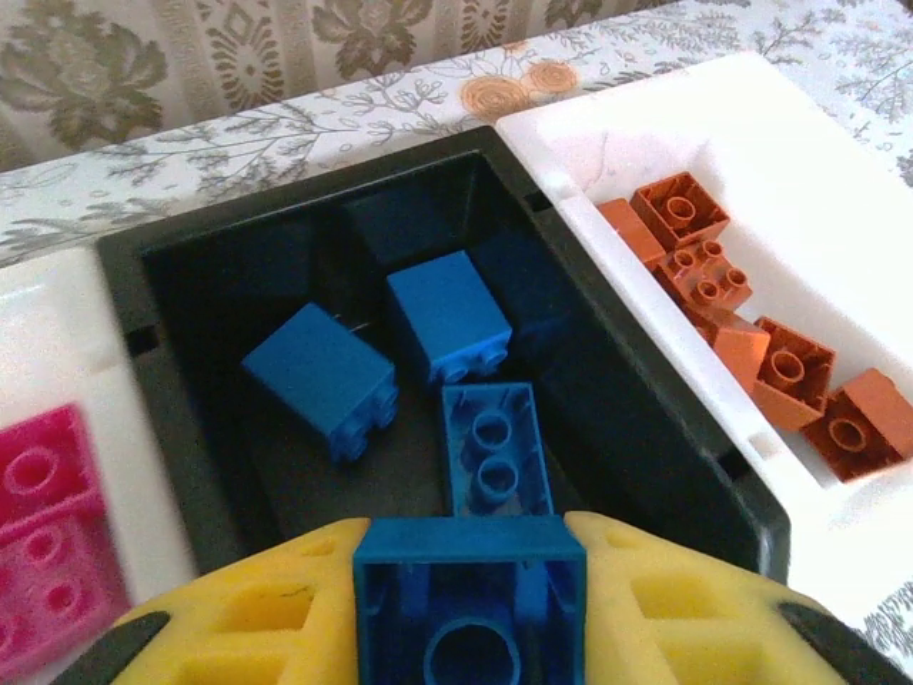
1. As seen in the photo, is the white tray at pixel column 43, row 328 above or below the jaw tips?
In the photo, the white tray at pixel column 43, row 328 is above the jaw tips.
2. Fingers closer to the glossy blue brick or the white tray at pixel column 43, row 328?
That's the glossy blue brick.
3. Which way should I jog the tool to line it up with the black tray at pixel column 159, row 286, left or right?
Left, as far as I can tell.
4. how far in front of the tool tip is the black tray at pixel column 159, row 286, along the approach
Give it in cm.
Something like 6.3 centimeters.
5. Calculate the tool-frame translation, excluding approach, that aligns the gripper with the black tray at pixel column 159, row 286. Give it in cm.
It's 7.9 centimeters to the left and 2.4 centimeters up.
